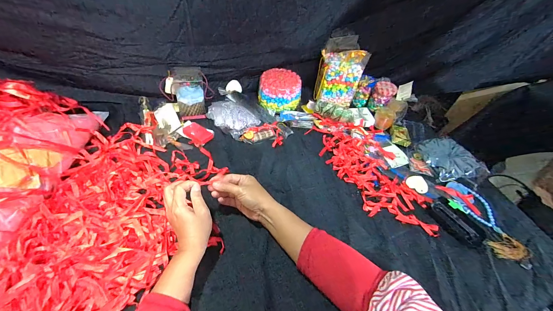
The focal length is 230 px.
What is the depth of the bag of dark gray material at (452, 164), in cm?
59.5
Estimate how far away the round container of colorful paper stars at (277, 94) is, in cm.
69.1
